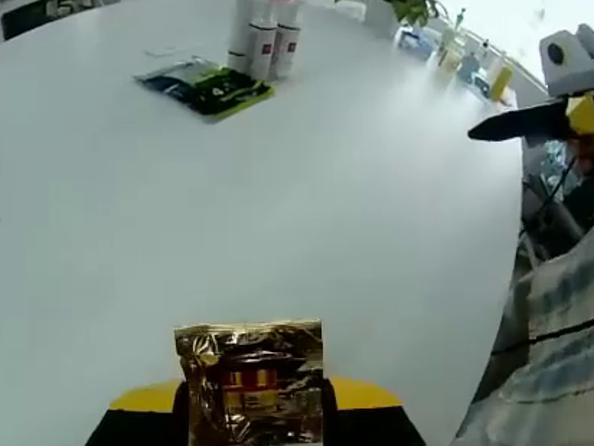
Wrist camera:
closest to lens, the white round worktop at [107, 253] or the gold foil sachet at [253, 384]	gold foil sachet
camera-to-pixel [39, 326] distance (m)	0.135
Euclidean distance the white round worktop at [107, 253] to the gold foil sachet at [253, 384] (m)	0.143
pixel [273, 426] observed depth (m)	0.108
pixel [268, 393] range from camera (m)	0.112
